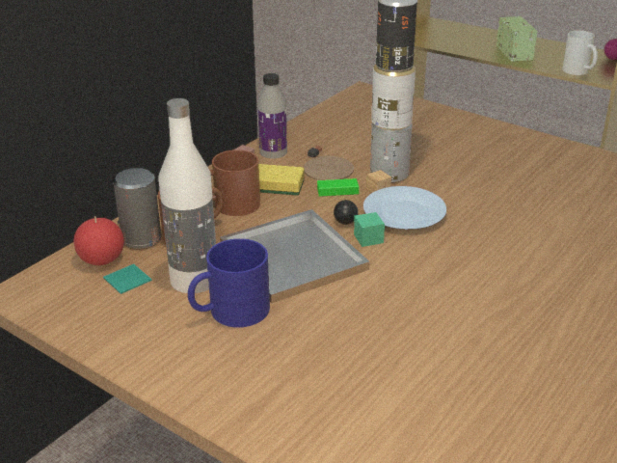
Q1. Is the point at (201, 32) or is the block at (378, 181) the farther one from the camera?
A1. the point at (201, 32)

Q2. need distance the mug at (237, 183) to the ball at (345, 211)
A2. about 19 centimetres

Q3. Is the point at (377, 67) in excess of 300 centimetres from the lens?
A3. no

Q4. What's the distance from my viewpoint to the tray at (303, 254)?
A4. about 141 centimetres

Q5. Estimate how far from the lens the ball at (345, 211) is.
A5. about 146 centimetres

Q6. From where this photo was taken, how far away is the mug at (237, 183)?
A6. about 148 centimetres

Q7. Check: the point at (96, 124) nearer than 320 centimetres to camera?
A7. yes

